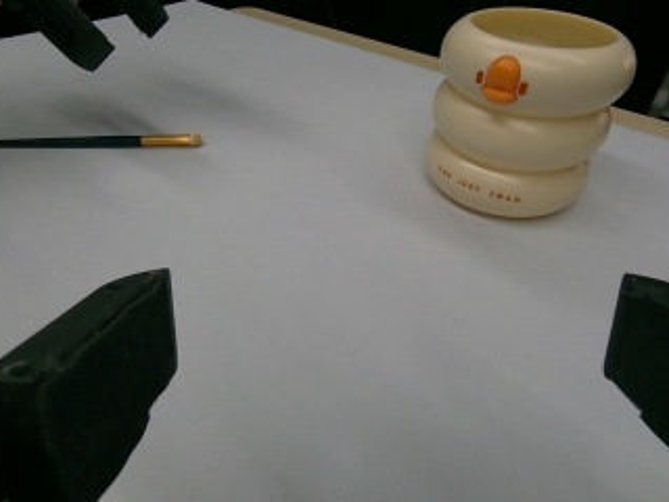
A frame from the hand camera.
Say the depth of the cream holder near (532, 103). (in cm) 22.4 centimetres
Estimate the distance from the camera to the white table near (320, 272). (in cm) 23.9 centimetres
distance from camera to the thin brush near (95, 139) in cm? 34.1 centimetres
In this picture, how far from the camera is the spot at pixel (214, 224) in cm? 26.9 centimetres
